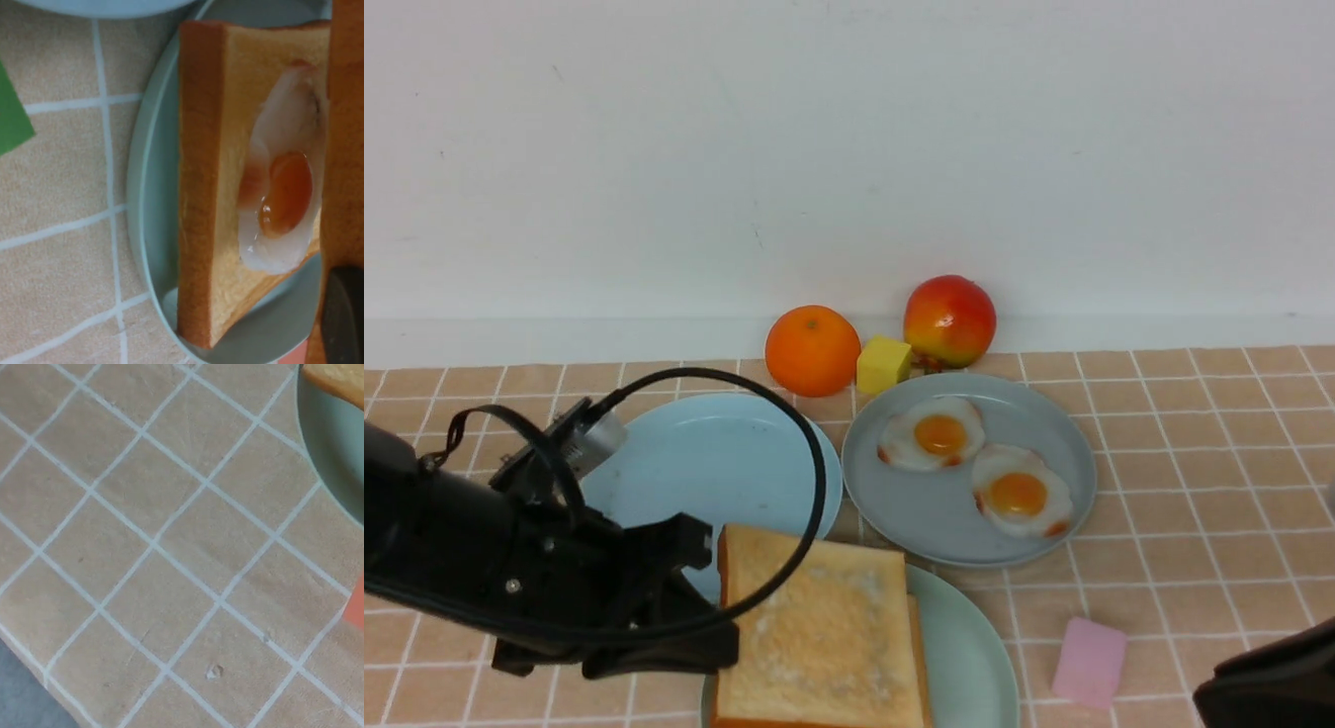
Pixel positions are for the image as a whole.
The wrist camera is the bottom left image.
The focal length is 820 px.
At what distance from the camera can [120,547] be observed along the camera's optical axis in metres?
0.414

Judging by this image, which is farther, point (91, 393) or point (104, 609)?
point (91, 393)

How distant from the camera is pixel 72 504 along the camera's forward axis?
0.432 metres

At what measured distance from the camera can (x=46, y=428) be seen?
0.453 metres

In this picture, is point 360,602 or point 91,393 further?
point 91,393

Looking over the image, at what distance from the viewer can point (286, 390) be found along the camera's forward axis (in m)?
0.401

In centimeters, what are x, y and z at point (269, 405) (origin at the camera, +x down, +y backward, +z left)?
(-6.9, -40.2, -4.3)

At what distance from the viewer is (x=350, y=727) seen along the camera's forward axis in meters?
0.344

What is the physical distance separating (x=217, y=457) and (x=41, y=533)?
0.099 m

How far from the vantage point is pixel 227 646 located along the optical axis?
0.377m

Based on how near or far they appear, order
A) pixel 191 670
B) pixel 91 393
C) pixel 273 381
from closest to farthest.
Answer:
pixel 191 670 < pixel 273 381 < pixel 91 393

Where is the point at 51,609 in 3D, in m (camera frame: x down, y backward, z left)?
(0.031, -0.420, 0.063)

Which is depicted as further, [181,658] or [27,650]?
[27,650]

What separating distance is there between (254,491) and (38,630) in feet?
0.414

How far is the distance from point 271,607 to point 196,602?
37 mm

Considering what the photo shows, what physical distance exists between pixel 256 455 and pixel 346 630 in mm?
98

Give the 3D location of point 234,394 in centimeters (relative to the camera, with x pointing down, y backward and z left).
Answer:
(-7.6, -41.2, -2.6)

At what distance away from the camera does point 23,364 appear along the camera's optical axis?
471 mm

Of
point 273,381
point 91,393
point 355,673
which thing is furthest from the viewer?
point 91,393

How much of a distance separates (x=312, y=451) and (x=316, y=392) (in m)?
0.032

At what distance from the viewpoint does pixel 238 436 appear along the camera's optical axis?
0.404 metres

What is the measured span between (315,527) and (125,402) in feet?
0.421

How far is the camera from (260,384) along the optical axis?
0.408 metres
